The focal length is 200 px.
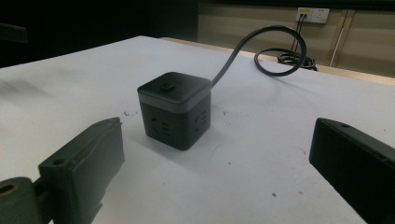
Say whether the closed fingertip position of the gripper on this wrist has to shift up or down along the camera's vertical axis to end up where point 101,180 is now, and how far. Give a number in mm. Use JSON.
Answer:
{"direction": "down", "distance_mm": 18}

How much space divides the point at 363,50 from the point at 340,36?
0.150 meters

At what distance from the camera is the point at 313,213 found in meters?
0.148

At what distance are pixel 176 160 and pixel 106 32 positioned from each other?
833 millimetres

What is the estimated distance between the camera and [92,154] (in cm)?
6.7

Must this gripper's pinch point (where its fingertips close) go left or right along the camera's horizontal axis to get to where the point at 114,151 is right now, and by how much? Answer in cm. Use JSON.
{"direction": "left", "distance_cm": 4.2}

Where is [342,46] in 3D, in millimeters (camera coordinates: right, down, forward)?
(867, -391, 1200)

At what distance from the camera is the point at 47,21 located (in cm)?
65.9

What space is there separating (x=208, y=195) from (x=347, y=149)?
117 mm

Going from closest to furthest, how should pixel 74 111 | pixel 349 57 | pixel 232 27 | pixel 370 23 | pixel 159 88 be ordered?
pixel 159 88 < pixel 74 111 < pixel 370 23 < pixel 349 57 < pixel 232 27

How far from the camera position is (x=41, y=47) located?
0.658 m

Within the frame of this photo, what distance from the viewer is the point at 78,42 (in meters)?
0.754

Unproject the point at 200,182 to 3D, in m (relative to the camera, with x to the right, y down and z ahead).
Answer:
(0.003, 0.061, 0.174)

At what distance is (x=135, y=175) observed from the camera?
183 mm

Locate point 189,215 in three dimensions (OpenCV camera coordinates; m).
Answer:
(-0.006, 0.077, 0.150)

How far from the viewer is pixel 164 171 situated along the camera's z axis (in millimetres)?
186

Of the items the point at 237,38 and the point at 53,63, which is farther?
the point at 237,38

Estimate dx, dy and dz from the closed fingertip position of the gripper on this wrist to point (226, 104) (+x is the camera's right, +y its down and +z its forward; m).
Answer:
(0.032, -0.017, 0.169)

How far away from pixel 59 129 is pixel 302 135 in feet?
0.930

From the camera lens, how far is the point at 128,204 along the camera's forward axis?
0.159 metres

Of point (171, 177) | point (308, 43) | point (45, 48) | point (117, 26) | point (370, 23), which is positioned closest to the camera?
point (171, 177)

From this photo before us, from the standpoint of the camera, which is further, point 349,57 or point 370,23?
point 349,57

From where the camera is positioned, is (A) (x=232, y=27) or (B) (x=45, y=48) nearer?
(B) (x=45, y=48)

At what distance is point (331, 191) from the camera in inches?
6.40

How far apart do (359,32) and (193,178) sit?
55.56 inches

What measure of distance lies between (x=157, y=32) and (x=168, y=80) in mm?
1007

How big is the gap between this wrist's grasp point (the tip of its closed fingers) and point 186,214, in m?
0.082
